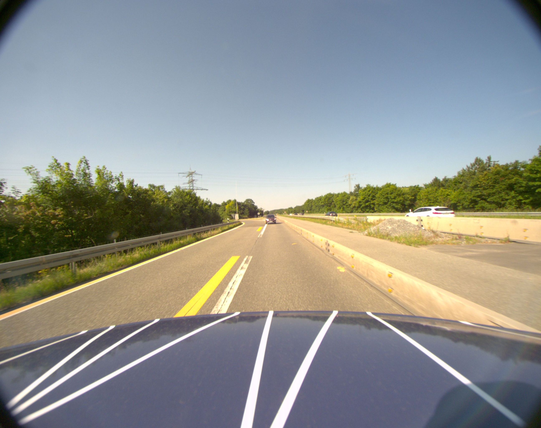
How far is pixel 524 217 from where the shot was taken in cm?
1683

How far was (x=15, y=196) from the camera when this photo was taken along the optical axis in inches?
375

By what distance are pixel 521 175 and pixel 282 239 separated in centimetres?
3177

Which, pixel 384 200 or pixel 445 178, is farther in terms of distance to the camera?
pixel 445 178

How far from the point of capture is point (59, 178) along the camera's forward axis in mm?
9896

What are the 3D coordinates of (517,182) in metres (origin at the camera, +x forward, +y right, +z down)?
(20.75, 26.82, -3.61)

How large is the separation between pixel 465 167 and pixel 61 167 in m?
62.0

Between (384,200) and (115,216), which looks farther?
(384,200)

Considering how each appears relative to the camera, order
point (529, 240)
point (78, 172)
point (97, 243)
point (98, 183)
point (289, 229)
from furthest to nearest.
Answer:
point (289, 229) > point (98, 183) > point (97, 243) > point (78, 172) > point (529, 240)

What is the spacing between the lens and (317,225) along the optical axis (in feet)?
77.6

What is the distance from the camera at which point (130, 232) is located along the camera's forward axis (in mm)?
13998

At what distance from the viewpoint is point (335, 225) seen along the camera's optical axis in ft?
66.4

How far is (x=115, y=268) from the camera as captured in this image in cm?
627

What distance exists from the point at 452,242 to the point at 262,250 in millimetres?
8314

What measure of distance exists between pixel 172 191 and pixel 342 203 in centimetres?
5789

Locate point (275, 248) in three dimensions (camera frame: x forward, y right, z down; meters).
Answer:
(9.23, 0.21, 1.55)

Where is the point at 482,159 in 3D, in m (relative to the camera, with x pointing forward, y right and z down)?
(39.74, 44.22, -11.80)

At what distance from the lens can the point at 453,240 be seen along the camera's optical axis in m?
8.79

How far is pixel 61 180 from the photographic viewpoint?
9.80 meters

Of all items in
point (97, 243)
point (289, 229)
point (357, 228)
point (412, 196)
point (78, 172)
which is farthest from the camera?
point (412, 196)

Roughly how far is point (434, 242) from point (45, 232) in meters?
17.4

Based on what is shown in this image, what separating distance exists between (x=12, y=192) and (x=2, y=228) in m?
3.09
